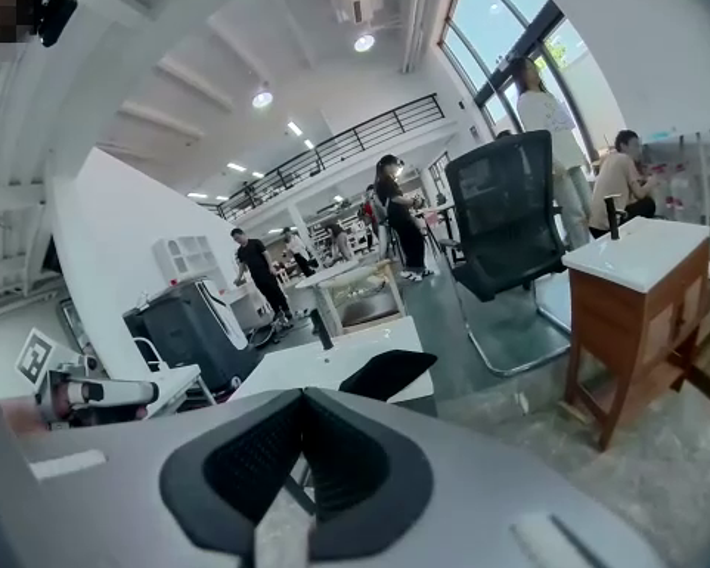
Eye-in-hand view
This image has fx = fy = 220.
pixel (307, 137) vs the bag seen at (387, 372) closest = The bag seen at (387, 372).
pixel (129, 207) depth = 6.7ft.
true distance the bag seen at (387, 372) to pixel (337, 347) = 1.1ft.
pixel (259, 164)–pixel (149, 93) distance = 11.5ft.
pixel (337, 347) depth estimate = 3.0ft.
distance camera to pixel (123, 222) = 6.2ft.
